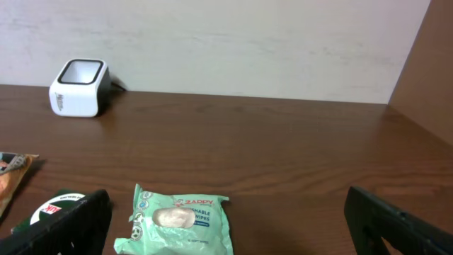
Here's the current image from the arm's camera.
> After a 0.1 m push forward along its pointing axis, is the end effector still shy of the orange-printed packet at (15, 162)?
yes
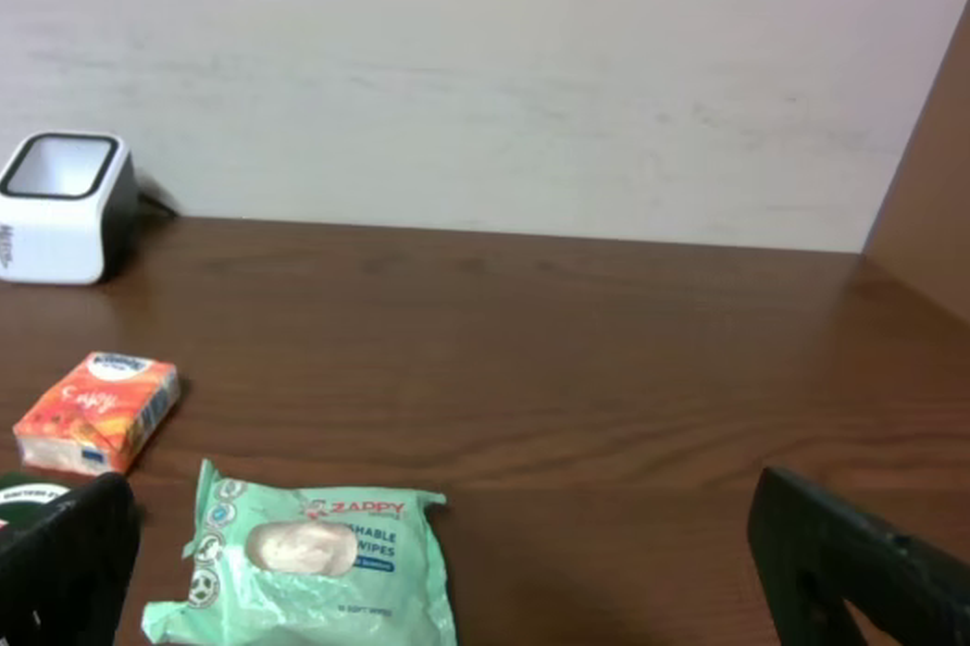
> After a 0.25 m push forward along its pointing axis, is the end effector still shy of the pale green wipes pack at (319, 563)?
no
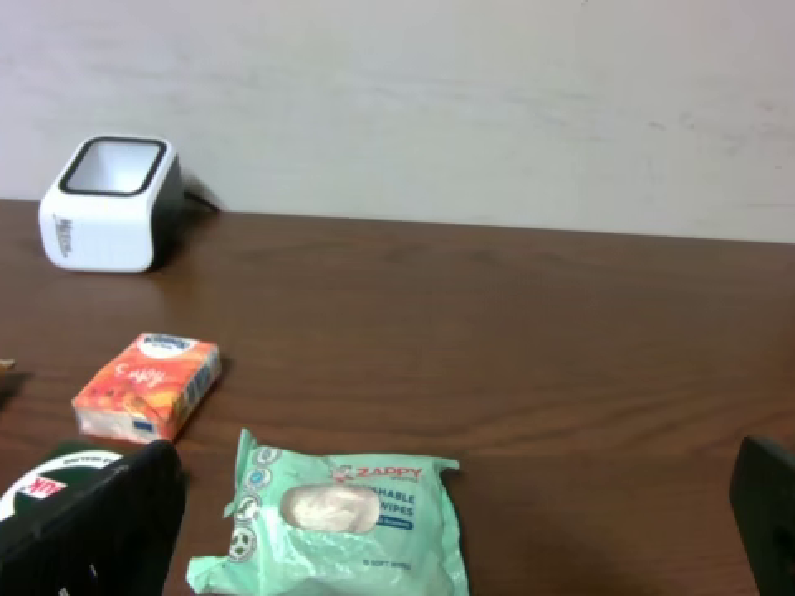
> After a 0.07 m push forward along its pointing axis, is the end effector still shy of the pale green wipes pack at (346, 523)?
yes
